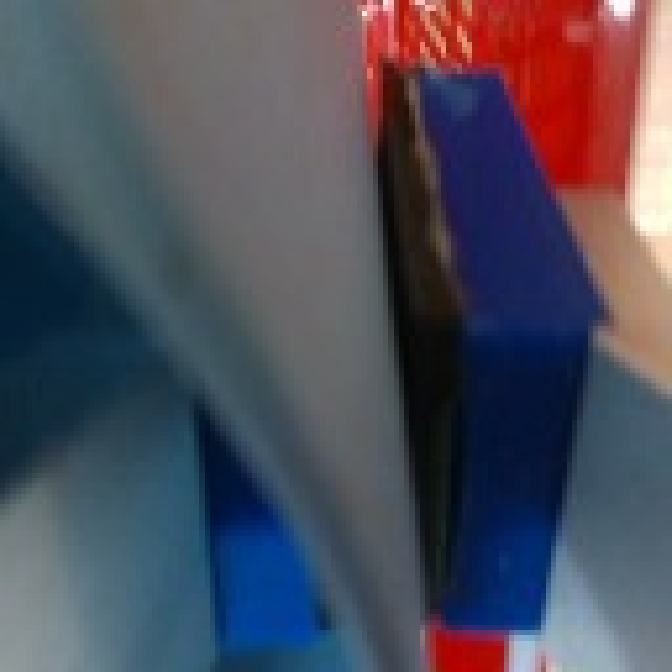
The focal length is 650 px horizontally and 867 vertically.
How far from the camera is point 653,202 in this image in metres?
0.297

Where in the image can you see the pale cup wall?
(223,291)
